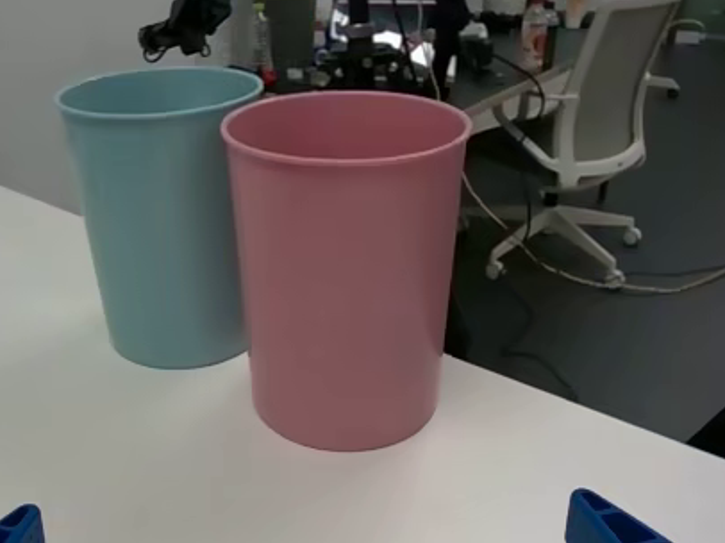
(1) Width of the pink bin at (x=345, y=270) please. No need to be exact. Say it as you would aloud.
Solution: Fourteen centimetres.
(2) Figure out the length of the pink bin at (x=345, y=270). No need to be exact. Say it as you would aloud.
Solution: Twenty-seven centimetres.
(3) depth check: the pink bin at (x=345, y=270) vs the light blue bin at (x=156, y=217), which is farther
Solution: The light blue bin.
